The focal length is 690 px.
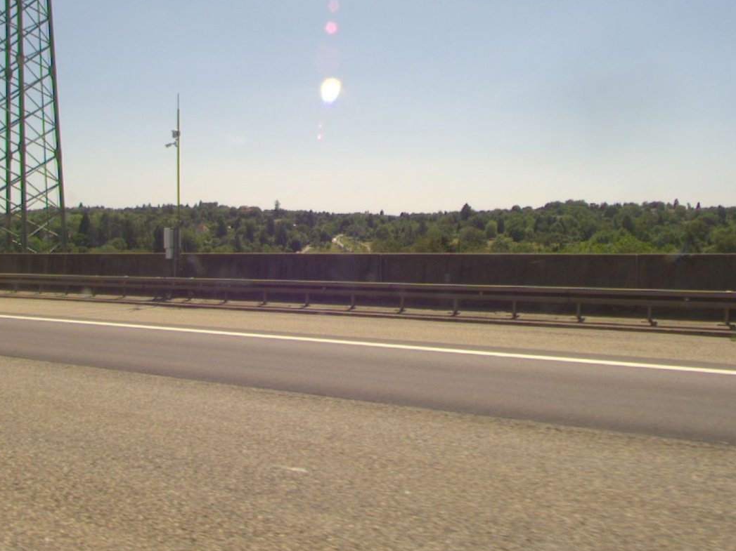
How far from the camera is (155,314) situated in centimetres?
1676

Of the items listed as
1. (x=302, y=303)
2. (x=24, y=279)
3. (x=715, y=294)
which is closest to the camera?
(x=715, y=294)

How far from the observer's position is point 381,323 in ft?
50.2

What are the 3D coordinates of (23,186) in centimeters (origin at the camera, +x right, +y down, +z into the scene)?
(-3017, -746, 5750)

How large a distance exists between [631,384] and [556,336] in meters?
4.93

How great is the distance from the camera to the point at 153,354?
10042mm

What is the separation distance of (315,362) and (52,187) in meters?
62.1

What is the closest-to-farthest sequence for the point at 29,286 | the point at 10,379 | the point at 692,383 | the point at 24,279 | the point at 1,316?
the point at 10,379 → the point at 692,383 → the point at 1,316 → the point at 24,279 → the point at 29,286

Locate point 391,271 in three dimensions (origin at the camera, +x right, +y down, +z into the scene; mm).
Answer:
(558, -92, 17848)

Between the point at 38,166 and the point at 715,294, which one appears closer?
the point at 715,294

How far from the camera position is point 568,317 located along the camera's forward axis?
15.4 m

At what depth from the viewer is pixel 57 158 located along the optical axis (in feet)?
206

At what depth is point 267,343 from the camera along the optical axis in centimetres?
1146

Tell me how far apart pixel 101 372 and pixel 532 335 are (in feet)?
26.7

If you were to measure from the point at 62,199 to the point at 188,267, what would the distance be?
161 feet

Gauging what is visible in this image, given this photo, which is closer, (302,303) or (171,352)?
(171,352)

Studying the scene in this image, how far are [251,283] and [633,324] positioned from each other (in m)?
9.29

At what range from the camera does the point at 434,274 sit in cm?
1731

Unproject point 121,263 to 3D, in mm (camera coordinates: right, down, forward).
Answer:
(-8093, -371, 22011)

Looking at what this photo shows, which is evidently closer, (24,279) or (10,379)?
(10,379)

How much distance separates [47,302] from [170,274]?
3.75 m

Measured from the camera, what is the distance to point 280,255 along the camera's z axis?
758 inches

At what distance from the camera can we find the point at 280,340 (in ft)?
39.7
